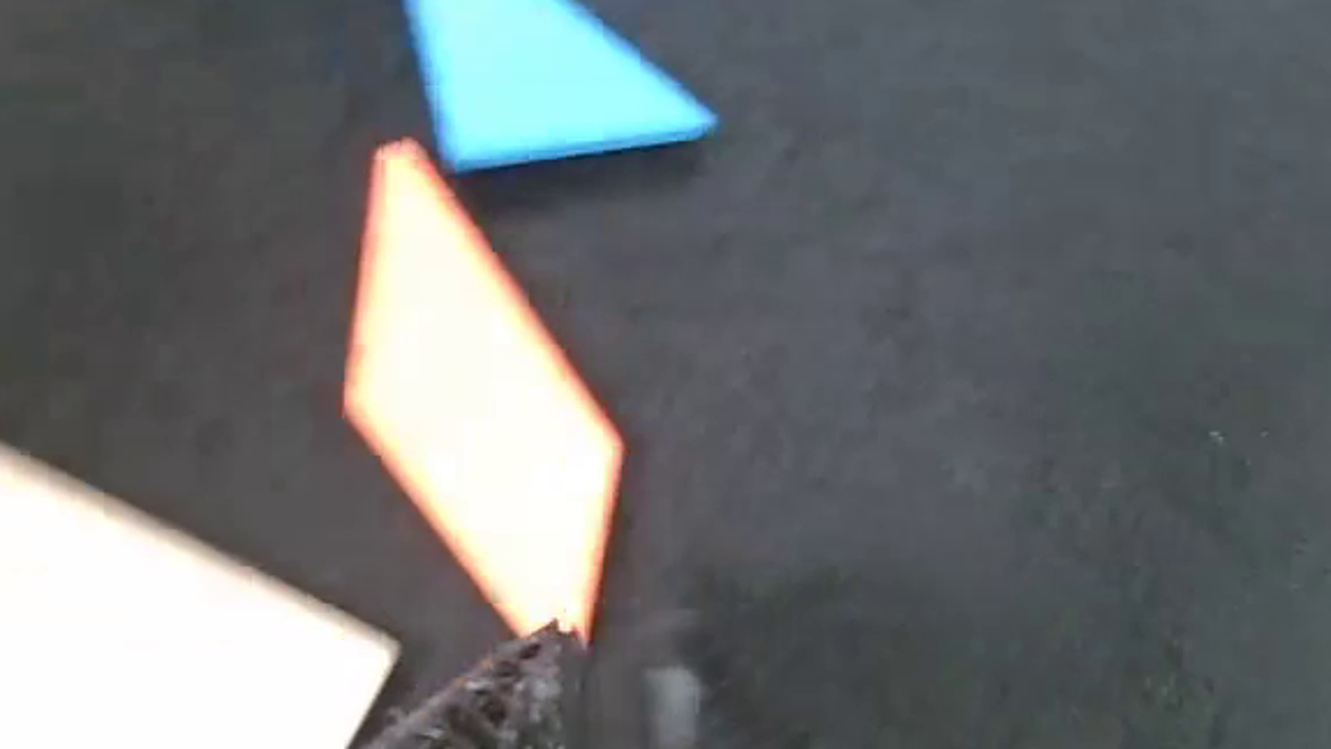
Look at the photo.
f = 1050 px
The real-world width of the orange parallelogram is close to three centimetres.
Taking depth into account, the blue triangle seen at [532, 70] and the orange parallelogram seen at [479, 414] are five centimetres apart.
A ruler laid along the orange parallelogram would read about six centimetres.
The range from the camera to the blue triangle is fourteen centimetres.
